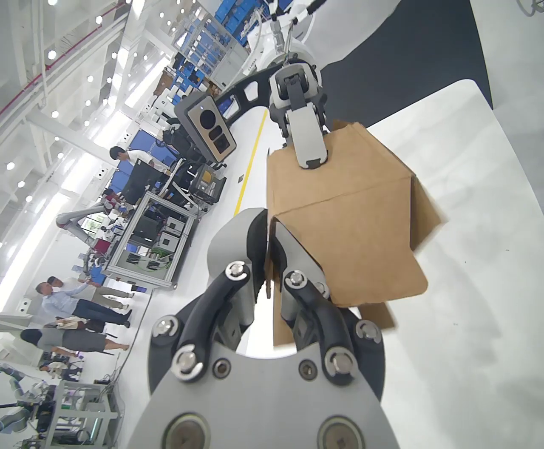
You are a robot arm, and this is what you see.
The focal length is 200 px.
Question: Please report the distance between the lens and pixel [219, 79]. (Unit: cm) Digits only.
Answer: 541.4

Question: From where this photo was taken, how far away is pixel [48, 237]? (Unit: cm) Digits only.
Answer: 579.4

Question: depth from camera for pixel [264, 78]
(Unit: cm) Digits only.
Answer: 22.2

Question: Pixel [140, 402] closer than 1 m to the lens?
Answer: no

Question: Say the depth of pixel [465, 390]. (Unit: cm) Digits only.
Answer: 23.3

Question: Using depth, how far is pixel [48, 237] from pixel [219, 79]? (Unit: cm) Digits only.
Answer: 696.0

